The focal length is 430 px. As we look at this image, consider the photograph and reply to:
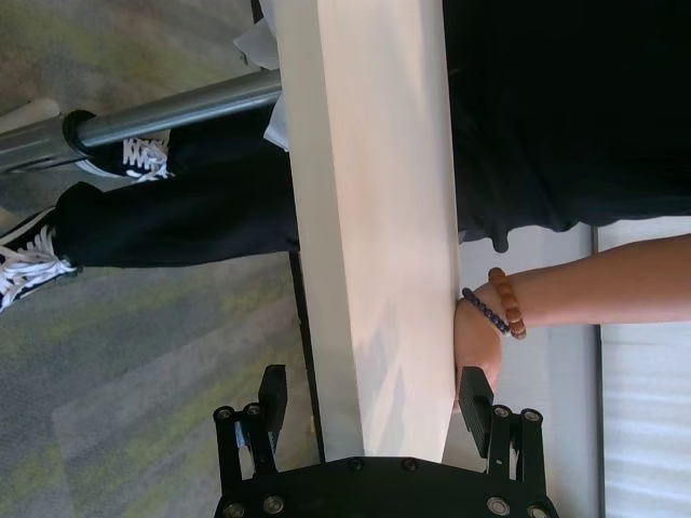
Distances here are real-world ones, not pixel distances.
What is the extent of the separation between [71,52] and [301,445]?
140.0 centimetres

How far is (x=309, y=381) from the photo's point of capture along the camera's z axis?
1667mm

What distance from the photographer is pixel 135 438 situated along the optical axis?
97.6 cm

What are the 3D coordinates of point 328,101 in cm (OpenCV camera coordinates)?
(-0.5, -5.2, 13.9)

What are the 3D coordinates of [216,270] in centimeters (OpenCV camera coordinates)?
(-37.7, 2.6, 124.5)

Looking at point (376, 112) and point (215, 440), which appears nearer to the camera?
point (376, 112)

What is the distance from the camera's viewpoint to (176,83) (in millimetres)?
1135

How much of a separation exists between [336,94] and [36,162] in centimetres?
48.9

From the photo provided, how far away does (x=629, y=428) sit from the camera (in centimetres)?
122.6

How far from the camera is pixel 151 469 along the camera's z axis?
1.011 metres

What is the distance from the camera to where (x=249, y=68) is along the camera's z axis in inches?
56.08

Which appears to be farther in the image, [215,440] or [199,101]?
[215,440]

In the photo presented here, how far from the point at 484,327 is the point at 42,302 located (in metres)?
0.816

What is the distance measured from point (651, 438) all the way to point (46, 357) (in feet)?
5.042

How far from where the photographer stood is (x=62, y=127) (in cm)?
42.6

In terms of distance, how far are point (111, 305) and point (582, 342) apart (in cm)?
125.6

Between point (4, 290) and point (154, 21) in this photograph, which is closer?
point (4, 290)

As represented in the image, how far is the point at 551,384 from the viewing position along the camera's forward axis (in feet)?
4.261

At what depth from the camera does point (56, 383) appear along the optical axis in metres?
0.826

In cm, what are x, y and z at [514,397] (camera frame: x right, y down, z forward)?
(54.0, 43.5, 135.4)

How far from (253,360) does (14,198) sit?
0.801 metres

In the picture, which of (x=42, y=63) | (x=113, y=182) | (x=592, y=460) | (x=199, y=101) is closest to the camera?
(x=199, y=101)

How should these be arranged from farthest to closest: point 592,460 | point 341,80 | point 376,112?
point 592,460, point 376,112, point 341,80
